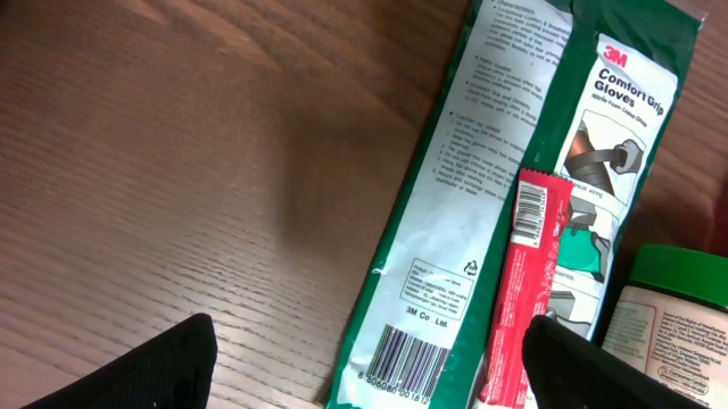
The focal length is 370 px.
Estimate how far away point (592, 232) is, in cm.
20.2
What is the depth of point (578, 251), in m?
0.20
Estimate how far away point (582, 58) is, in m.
0.20
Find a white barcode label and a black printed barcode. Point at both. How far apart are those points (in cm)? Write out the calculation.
White barcode label: at (531, 193), depth: about 19.5 cm
Black printed barcode: at (407, 361), depth: about 19.1 cm
Offset across the image: about 10.9 cm
Depth offset = 19.5 - 19.1 = 0.4 cm
Straight-line distance = sqrt(offset across the image^2 + depth offset^2) = sqrt(10.9^2 + 0.4^2) = 10.9 cm
